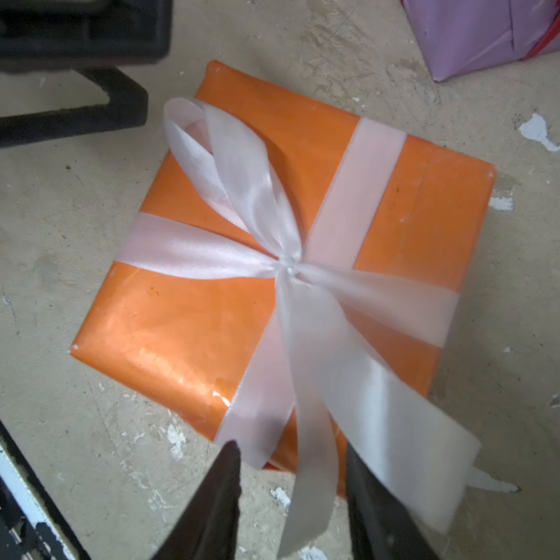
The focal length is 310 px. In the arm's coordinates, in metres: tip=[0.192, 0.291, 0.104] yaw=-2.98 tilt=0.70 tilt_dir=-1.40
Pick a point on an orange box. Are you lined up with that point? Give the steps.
Orange box: pixel (170, 333)
Spot straight below the gripper: (293, 444)
Error right in the image ≈ -0.046 m
Error up in the image ≈ 0.036 m
Image right, in the arm's axes = (cos(yaw), sin(yaw)) = (cos(-2.98), sin(-2.98)) = (-0.987, -0.161)
Image up, in the arm's axes = (-sin(yaw), cos(yaw)) = (0.161, -0.987)
Move = error right × image right + error up × image up = -0.046 × (-0.987, -0.161) + 0.036 × (0.161, -0.987) = (0.051, -0.028) m
Target = tip + move = (0.192, 0.291) + (0.051, -0.028) = (0.243, 0.263) m
Length of the move = √(0.051² + (-0.028)²) = 0.058 m
Lined up (within 0.02 m)? 0.058 ≥ 0.02, so no
